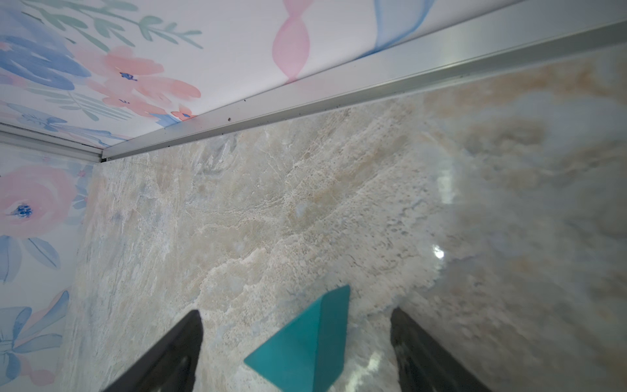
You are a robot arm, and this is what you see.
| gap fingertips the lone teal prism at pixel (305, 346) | 0.9 centimetres |
